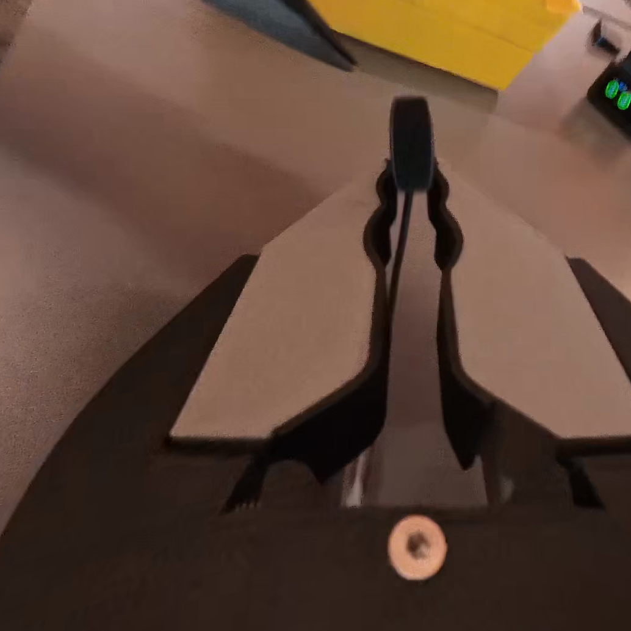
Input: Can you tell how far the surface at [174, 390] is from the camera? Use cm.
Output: 7.9
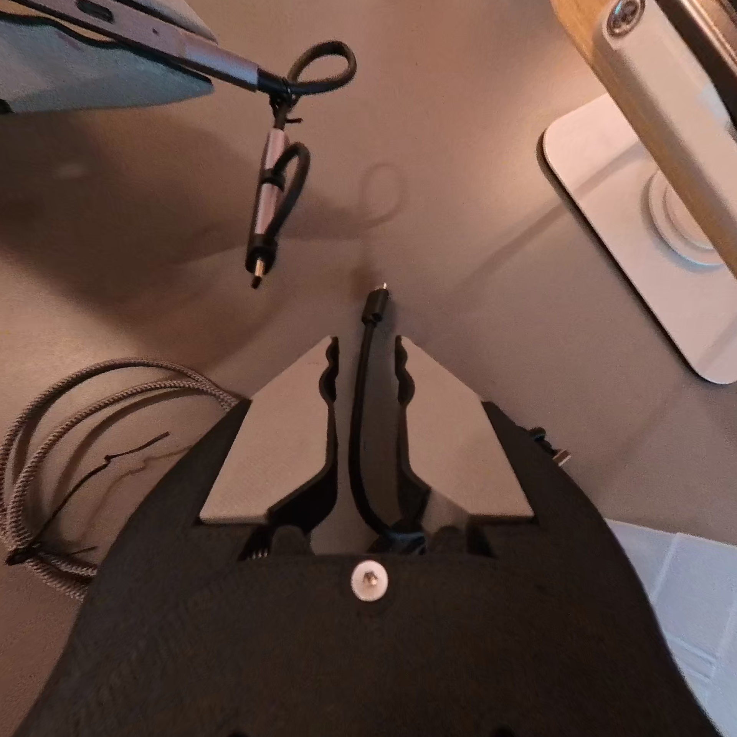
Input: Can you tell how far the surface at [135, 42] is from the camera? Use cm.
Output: 9.7
